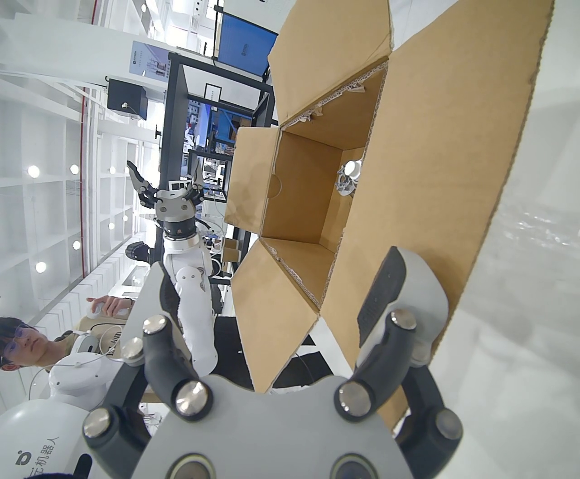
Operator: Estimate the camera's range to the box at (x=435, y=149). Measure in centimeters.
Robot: That's 12.7 centimeters.
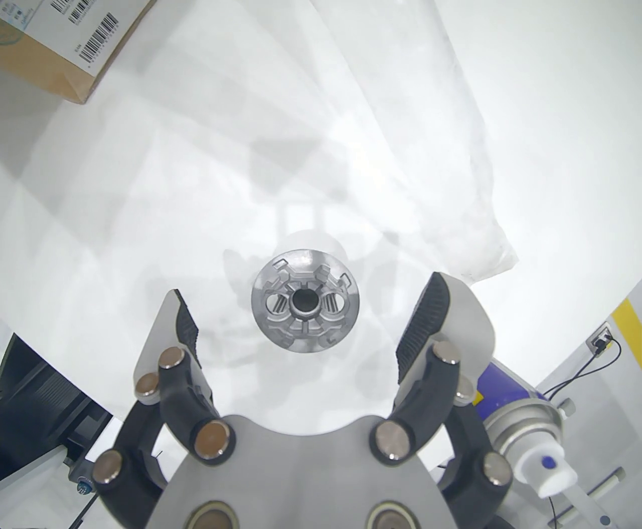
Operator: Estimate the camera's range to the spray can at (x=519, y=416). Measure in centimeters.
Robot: That's 10.1 centimeters.
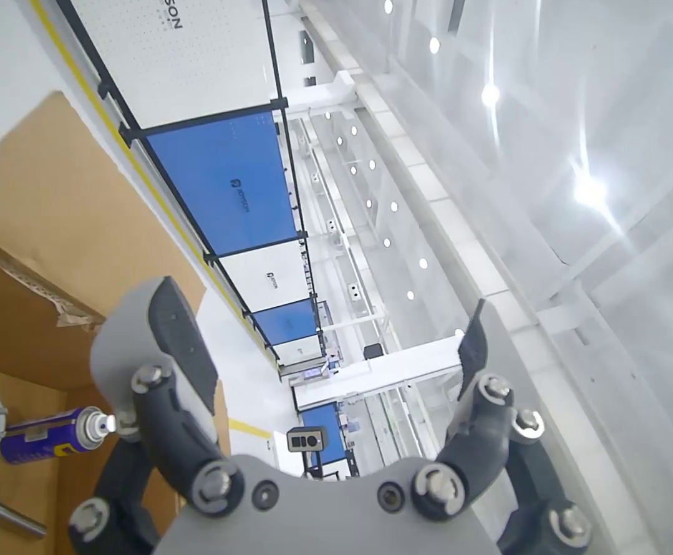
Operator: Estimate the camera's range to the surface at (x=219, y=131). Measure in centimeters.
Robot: That's 213.4 centimeters.
